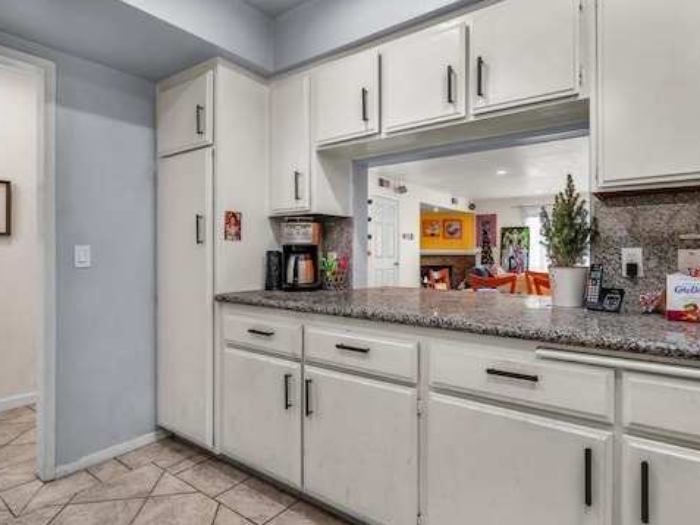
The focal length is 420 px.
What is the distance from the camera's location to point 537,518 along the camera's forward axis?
1226mm

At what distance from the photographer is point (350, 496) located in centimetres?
169

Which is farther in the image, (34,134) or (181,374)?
(34,134)

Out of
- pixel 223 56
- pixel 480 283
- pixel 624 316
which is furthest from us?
pixel 480 283

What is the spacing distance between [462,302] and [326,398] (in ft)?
2.41

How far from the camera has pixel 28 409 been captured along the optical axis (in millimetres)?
3258

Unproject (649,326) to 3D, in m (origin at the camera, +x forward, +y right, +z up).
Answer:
(1.25, 0.94, -0.20)

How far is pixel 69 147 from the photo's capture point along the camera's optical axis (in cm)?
230

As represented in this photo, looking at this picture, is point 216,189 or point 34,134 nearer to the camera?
point 216,189

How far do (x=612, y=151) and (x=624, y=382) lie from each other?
2.65ft

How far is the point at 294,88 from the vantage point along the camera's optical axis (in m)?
2.37

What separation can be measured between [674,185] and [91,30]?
254 cm

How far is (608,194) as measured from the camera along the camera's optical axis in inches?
59.6

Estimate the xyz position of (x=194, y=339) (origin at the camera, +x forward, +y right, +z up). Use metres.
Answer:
(2.41, -0.85, -0.42)

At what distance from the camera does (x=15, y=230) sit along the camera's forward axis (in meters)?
3.32

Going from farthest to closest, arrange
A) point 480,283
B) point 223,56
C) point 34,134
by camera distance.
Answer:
1. point 480,283
2. point 34,134
3. point 223,56

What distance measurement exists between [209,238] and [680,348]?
6.86 ft

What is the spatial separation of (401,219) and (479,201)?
2522 millimetres

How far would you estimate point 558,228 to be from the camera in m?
1.69

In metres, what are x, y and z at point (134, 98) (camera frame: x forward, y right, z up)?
(2.55, -1.26, 0.97)

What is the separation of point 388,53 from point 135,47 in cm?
128

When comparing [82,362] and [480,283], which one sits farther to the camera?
[480,283]

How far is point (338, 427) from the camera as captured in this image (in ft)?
5.68
